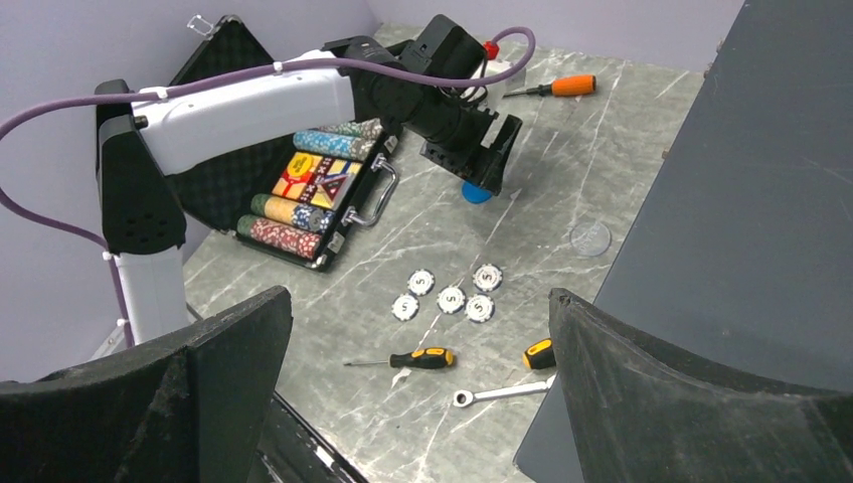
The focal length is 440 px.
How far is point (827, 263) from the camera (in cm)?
18.8
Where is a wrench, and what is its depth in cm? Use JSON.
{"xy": [466, 397], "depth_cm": 52.3}
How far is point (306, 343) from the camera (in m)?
0.64
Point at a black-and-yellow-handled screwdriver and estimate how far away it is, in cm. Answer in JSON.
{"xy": [434, 357], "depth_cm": 53.7}
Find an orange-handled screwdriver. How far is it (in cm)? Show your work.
Position in the image: (578, 85)
Endpoints: (505, 94), (595, 83)
Apparent span = √((595 - 505)² + (94 - 83)²) = 91 px
Real span ≈ 14.6 cm
Distance from the camera = focal length × real span / apparent span = 440 × 14.6 / 91 = 70.6 cm
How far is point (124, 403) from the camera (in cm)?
6.9
